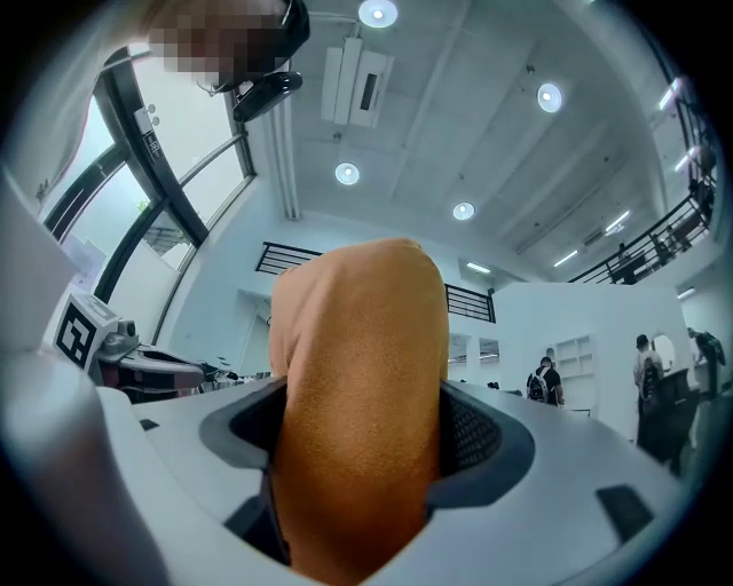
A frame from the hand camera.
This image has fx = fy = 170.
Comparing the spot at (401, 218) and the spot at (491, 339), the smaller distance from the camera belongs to the spot at (491, 339).
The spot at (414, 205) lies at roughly 483 cm from the camera.
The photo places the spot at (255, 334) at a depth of 445 cm.
